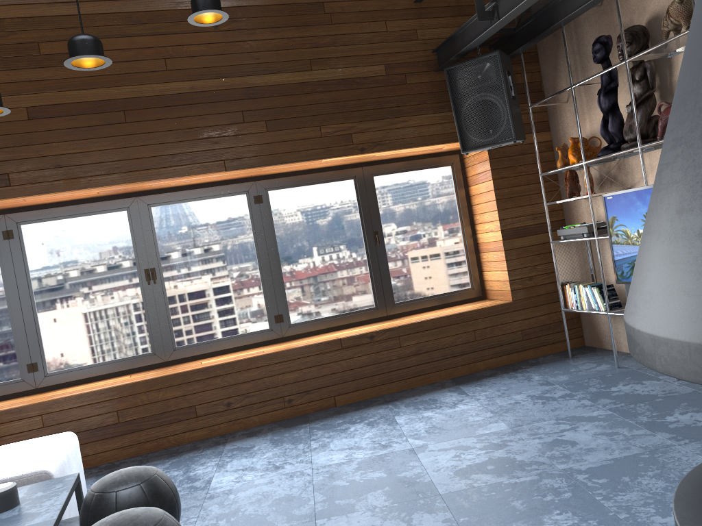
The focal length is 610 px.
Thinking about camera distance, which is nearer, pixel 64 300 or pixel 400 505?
pixel 400 505

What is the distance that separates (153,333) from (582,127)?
388 cm

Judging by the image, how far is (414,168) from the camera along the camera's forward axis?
5.55 metres

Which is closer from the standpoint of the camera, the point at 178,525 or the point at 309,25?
the point at 178,525

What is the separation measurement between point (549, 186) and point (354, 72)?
1998 mm

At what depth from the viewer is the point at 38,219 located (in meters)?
4.66

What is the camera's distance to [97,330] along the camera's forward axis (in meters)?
4.77

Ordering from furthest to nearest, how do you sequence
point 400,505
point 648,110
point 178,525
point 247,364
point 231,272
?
point 231,272 → point 247,364 → point 648,110 → point 400,505 → point 178,525

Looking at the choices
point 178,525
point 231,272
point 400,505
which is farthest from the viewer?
point 231,272

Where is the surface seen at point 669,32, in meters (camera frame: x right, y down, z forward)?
(2.00, -1.44, 3.82)

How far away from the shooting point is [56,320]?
15.4 ft

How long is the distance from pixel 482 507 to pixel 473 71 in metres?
3.27

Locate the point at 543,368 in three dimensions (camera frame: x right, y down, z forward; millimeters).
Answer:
(1557, 865, 4906)

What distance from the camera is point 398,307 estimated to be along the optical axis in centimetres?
546

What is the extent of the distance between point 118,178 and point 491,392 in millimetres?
3135

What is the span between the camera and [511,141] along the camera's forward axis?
4.59 meters

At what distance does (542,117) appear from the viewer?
541cm

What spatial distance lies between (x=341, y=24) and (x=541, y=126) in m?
1.98

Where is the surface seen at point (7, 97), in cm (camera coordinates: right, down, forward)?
(-238, -114, 421)

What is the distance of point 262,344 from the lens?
5122 millimetres

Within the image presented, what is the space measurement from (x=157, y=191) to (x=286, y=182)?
106 centimetres

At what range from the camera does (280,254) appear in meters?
5.20

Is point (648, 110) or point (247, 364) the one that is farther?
point (247, 364)
